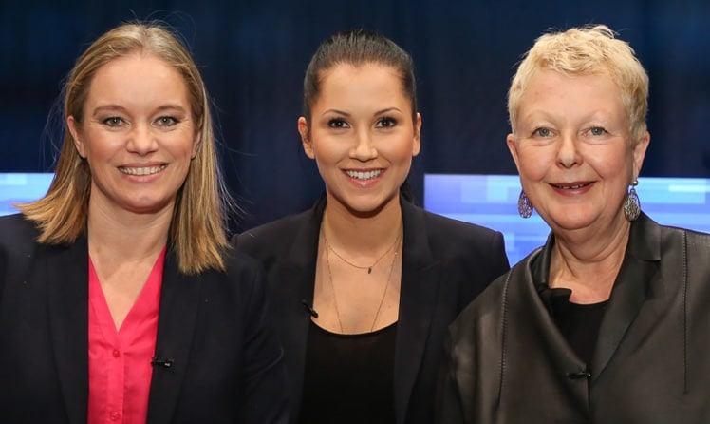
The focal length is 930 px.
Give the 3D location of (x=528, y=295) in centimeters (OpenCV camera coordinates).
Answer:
(47, 23, 253)

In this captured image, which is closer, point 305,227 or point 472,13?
point 305,227

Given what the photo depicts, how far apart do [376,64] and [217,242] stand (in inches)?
31.1

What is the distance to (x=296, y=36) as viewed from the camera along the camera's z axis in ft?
16.7

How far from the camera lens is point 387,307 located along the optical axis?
305 cm

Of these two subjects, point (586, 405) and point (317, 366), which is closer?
point (586, 405)

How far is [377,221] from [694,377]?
4.12ft

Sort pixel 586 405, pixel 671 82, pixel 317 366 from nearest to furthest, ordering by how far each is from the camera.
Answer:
pixel 586 405
pixel 317 366
pixel 671 82

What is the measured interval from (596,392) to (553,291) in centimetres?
31

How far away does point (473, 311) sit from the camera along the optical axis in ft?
8.63

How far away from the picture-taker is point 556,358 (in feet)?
7.86

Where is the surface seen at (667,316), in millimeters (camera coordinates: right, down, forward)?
(774, 257, 2291)

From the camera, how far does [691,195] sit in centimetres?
506

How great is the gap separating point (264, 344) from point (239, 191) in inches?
99.5

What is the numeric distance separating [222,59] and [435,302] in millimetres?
2599

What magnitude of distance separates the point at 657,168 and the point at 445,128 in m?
1.17

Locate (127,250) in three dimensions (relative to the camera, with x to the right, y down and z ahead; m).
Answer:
(-0.65, 0.11, 2.65)

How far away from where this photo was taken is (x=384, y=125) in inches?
118

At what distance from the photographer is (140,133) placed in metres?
2.51

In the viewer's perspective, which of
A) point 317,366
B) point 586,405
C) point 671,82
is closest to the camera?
point 586,405

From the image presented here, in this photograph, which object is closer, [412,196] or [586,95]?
[586,95]

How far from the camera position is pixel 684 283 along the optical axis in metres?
2.32

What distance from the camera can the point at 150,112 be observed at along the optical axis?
100.0 inches
